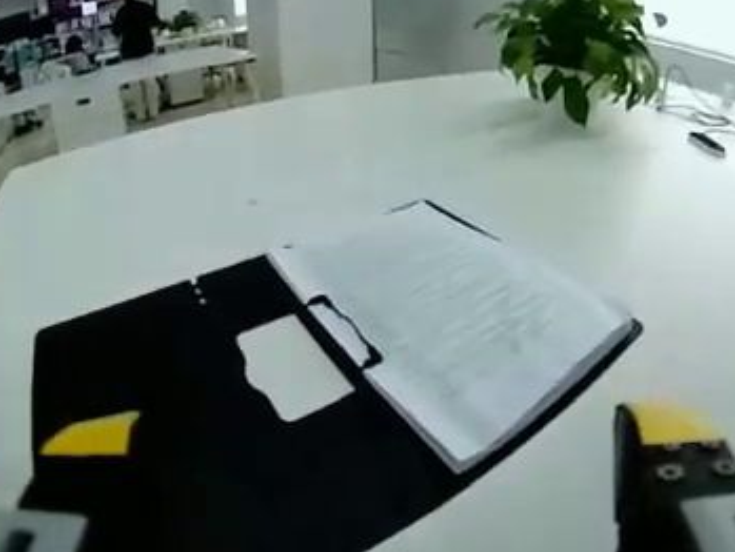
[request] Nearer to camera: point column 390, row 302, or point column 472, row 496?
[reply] point column 472, row 496
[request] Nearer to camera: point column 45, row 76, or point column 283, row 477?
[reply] point column 283, row 477
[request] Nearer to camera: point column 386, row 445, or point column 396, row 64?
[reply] point column 386, row 445
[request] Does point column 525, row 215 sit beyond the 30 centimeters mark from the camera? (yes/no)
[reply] yes
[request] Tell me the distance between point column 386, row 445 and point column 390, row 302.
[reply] 14.0 centimeters
